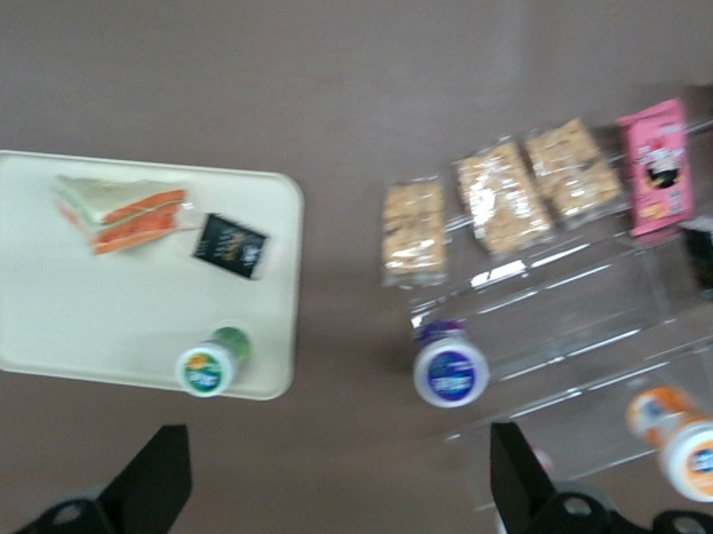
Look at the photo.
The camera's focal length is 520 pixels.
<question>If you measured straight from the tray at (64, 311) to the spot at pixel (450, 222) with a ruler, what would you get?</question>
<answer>47.2 cm.</answer>
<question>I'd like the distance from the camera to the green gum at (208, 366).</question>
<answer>53.2 cm.</answer>
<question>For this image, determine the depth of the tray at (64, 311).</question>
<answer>63.2 cm.</answer>
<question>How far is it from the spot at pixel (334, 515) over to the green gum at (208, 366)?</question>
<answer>26.2 cm.</answer>
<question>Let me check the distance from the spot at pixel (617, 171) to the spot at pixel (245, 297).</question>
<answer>43.5 cm.</answer>
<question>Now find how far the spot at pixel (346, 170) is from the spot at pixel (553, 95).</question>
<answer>23.6 cm.</answer>
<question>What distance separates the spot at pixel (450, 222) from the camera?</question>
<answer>56.1 cm.</answer>
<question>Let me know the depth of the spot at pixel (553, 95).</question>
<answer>53.4 cm.</answer>
